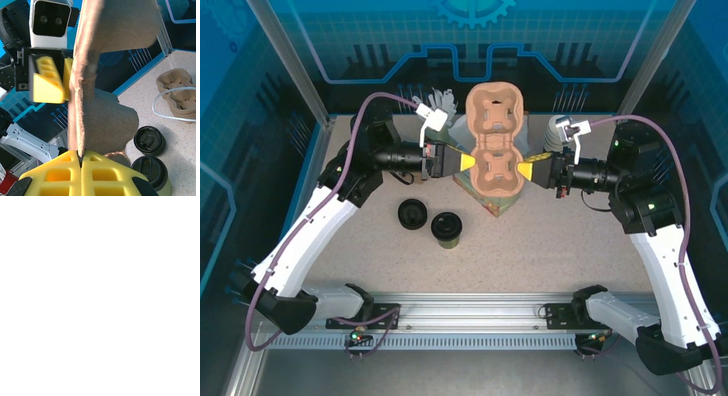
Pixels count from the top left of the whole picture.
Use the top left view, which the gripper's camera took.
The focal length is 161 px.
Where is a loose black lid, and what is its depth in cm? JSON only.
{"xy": [150, 141], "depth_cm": 51.9}
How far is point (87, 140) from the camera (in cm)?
9.4
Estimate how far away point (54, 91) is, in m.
0.16
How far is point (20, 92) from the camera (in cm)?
77.6
